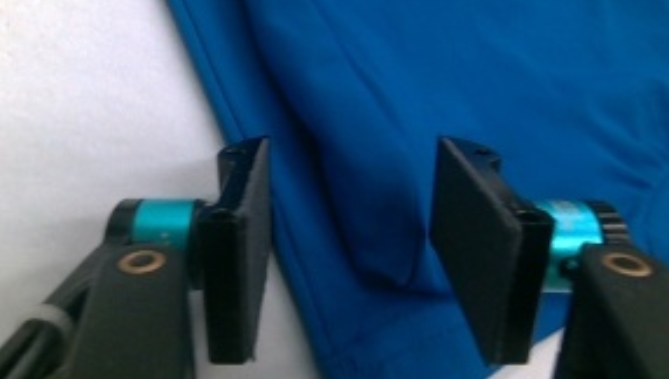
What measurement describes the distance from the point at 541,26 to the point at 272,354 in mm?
166

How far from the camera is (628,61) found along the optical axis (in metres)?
0.226

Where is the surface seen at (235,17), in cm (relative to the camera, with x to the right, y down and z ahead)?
(-2.6, -4.4, 12.8)

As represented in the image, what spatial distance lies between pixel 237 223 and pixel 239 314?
1.4 centimetres

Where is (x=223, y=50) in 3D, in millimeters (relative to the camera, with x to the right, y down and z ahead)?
(-28, -35, 124)

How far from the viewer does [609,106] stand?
0.664 ft

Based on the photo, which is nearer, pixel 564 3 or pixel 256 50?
pixel 256 50

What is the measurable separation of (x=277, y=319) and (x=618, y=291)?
6.3cm

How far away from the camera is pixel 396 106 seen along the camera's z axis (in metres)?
0.143

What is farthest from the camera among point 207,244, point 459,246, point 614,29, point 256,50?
point 614,29

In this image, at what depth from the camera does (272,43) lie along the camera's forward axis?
0.115 metres

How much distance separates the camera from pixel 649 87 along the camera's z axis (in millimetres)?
221

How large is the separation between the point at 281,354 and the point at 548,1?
183 millimetres

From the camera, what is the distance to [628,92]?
0.213 metres

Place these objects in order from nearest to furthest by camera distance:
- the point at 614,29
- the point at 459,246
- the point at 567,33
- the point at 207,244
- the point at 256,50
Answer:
the point at 207,244 → the point at 459,246 → the point at 256,50 → the point at 567,33 → the point at 614,29

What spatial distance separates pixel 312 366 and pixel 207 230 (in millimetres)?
44

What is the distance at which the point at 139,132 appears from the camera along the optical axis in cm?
10.6

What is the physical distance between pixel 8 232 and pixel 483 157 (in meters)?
0.087

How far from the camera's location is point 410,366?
4.01 inches

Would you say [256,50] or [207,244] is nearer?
[207,244]

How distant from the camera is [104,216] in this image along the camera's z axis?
0.096 metres

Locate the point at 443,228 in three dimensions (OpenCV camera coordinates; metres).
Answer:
(0.021, 0.008, 0.101)

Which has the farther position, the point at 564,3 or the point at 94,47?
the point at 564,3
